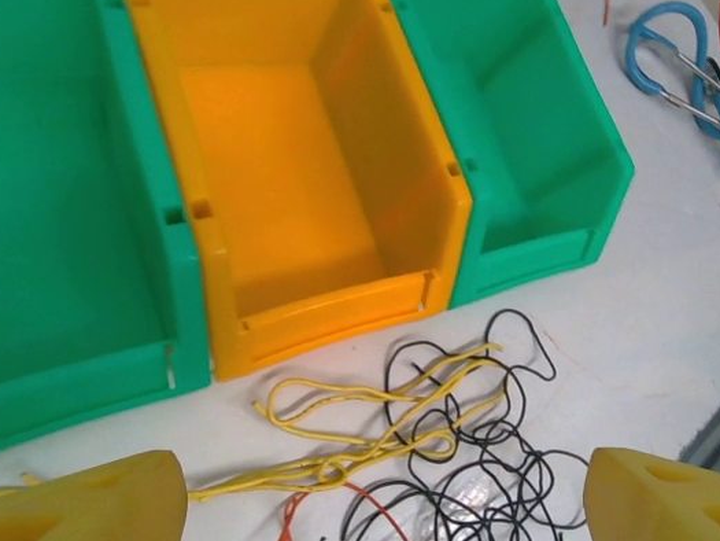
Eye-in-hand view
Can you say whether moving the gripper left would take it away from the orange bin seen at (329, 202)?
a: Yes
b: No
b: No

Give the horizontal direction the green plastic bin seen at (543, 157) has to move in to be centred in the image.
a: left
b: right
a: left

